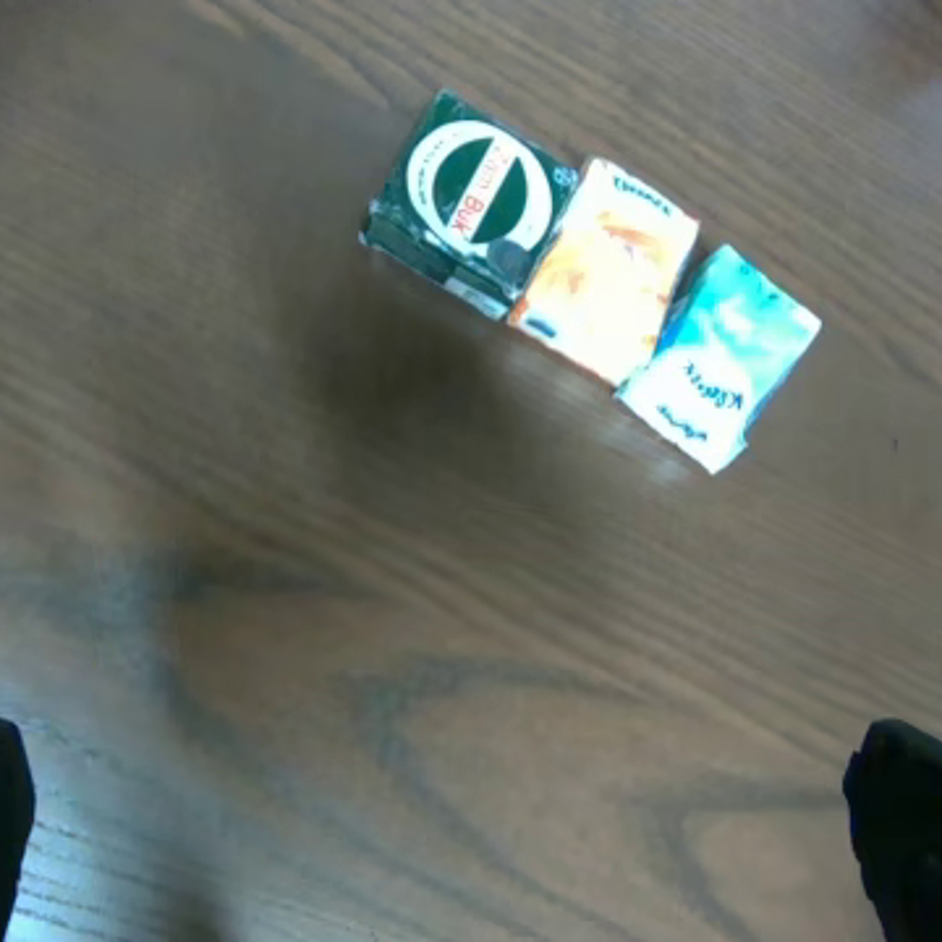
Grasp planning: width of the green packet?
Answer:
60 millimetres
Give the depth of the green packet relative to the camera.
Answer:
305 millimetres
